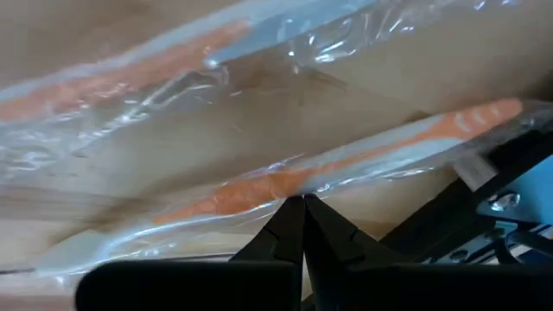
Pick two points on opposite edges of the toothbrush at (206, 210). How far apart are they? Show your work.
True size ≈ 19.7 cm
Endpoints: (33, 266), (523, 108)
Size in the image = sqrt((523 - 33)^2 + (266 - 108)^2) = 515 px
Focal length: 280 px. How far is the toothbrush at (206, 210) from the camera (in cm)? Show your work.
Distance = focal length * true size / size in the image = 280 * 19.7 / 515 = 10.7 cm
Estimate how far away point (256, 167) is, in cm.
9.9
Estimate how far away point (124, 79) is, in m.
0.067
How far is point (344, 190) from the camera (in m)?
0.117
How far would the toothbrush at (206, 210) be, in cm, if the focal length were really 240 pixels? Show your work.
Distance = focal length * true size / size in the image = 240 * 19.7 / 515 = 9.2 cm
